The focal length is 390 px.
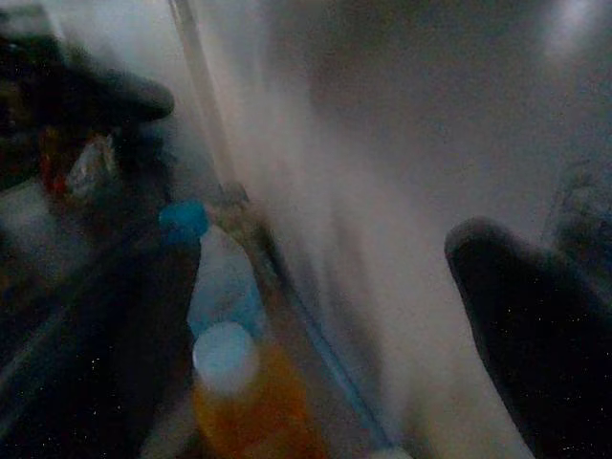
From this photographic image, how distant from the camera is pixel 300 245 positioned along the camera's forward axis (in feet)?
1.361

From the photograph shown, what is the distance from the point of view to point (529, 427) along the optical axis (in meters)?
0.065

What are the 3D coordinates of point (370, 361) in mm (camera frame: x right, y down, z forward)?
(61, 125, 361)

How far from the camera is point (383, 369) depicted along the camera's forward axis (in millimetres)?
336

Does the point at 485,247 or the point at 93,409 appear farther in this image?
the point at 485,247

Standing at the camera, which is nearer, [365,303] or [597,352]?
[597,352]

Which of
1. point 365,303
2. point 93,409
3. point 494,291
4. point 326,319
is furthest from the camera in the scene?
point 326,319

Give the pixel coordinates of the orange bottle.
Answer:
(245, 403)

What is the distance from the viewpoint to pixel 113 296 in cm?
6.5

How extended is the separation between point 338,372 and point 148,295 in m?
0.412

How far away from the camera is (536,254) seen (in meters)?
0.078

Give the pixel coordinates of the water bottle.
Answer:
(221,278)

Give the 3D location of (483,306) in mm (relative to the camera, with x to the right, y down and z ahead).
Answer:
(37, 16, 80)

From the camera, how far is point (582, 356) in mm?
60

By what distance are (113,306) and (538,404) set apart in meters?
0.072

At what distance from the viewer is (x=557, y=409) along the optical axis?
0.202 feet

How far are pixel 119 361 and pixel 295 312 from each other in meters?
0.451

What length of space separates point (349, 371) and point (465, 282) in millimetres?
372

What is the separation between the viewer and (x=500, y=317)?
0.247ft
